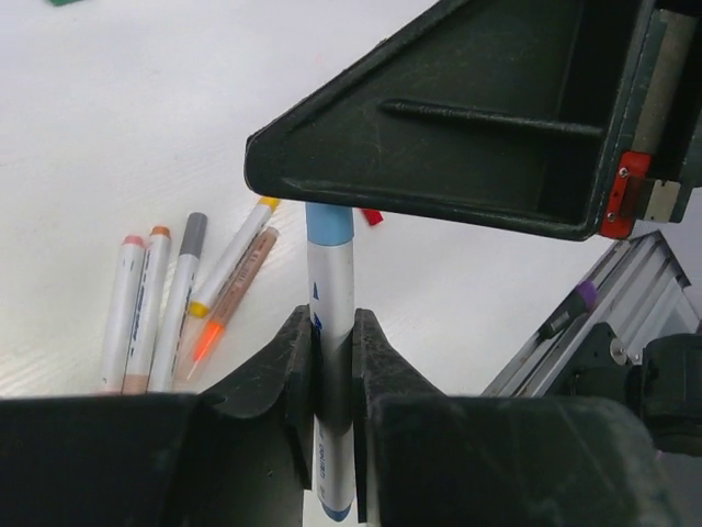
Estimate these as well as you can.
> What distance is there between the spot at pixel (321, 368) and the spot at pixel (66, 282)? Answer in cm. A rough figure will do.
20
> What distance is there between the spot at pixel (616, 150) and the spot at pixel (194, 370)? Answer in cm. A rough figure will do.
25
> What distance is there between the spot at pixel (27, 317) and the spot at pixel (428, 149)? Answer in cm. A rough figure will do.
24
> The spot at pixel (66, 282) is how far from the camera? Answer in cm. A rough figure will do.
24
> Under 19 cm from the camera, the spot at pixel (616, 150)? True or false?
true
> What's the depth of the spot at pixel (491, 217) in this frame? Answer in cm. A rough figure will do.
10
